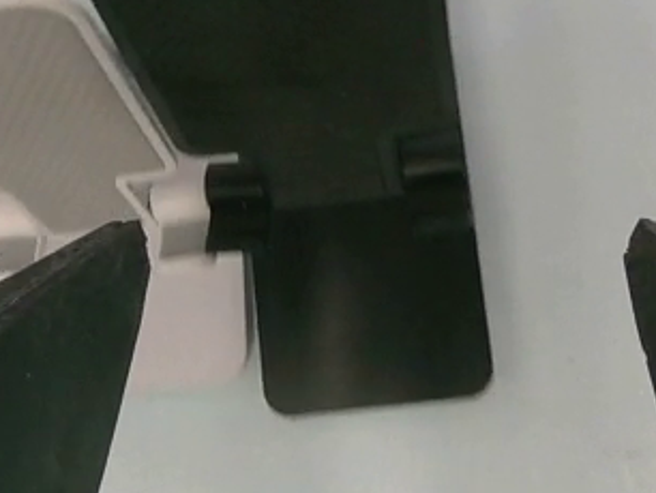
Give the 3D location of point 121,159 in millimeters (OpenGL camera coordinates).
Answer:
(-50, 22, -209)

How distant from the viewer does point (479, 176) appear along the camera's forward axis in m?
0.260

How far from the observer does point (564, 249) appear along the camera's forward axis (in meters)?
0.254

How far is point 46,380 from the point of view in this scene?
11.4 cm

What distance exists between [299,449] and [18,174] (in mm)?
116

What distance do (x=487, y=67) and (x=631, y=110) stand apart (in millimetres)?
47

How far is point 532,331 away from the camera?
10.01 inches

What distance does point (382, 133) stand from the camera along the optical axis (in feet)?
0.660

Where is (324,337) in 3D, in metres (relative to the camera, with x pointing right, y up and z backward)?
(-0.001, -0.027, -0.259)

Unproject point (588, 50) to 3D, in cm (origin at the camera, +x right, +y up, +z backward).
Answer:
(8.3, 6.2, -25.6)

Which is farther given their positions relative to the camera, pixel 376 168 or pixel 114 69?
pixel 376 168

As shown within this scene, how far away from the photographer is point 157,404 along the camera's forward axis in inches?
10.72

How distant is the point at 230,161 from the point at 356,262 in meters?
0.061

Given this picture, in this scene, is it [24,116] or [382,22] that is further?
[24,116]

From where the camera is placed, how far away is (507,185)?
0.258 meters

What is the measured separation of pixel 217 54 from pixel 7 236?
0.103 metres

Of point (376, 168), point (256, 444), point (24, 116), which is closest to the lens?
point (24, 116)

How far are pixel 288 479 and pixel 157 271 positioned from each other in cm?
7.5

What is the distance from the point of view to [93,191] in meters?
0.223

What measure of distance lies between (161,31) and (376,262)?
4.42 inches

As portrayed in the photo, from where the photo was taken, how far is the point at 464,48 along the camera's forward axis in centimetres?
26.3

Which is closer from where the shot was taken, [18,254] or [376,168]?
[376,168]

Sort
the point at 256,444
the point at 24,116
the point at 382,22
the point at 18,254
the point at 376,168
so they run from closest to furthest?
the point at 382,22, the point at 24,116, the point at 376,168, the point at 18,254, the point at 256,444
